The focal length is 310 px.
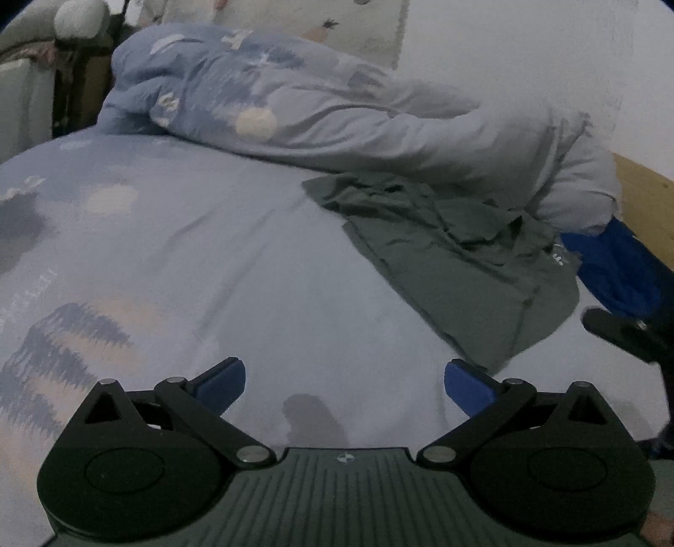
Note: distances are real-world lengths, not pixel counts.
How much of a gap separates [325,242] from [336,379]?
0.527 feet

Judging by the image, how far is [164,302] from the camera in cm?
19.6

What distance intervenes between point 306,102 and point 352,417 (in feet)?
1.589

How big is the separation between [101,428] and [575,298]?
504 millimetres

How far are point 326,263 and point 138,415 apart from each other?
0.232m

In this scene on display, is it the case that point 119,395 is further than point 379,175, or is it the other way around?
point 379,175

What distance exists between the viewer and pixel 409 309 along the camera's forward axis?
10.49 inches

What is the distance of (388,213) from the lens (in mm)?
395

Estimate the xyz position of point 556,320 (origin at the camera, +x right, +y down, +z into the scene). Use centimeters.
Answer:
(25.1, 4.7, 31.1)

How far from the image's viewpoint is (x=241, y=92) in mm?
461

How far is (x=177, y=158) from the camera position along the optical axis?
0.431m

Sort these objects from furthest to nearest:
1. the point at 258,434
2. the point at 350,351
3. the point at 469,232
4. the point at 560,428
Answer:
the point at 469,232, the point at 350,351, the point at 258,434, the point at 560,428

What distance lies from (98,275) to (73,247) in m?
0.058

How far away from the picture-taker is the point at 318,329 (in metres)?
0.220

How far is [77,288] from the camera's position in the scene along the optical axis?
0.172 meters

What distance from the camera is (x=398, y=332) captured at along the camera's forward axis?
239 mm

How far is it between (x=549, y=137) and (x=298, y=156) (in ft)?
1.743

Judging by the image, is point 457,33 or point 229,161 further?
point 457,33

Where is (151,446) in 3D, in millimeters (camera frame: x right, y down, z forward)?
(-42, 36, 54)

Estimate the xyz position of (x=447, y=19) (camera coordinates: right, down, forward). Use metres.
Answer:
(0.353, -0.884, 0.753)

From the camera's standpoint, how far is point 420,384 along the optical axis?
202 millimetres

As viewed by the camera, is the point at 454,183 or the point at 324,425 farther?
the point at 454,183

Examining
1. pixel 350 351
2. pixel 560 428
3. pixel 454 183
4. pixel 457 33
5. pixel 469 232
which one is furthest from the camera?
pixel 457 33
